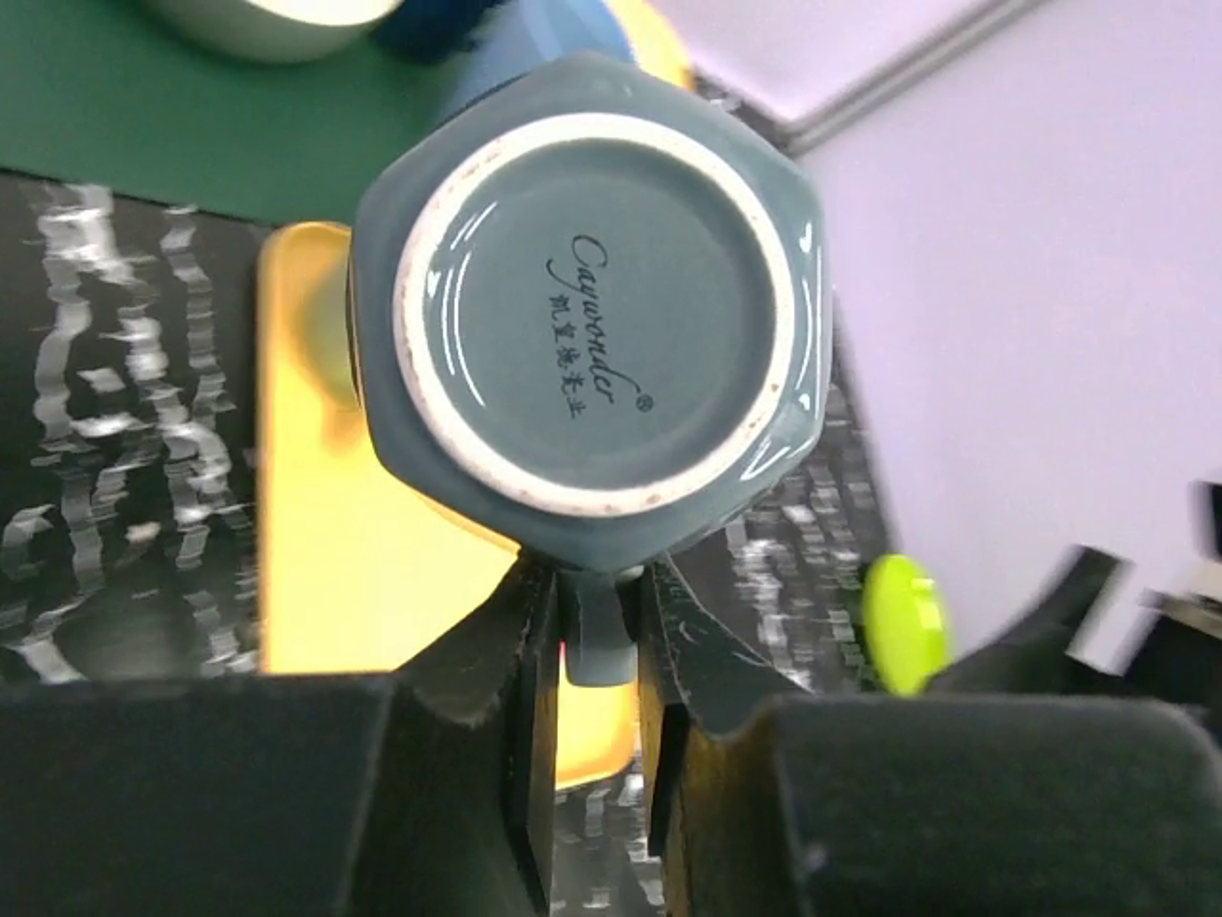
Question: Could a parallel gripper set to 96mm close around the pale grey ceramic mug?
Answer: yes

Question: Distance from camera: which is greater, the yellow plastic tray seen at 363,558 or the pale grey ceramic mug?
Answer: the yellow plastic tray

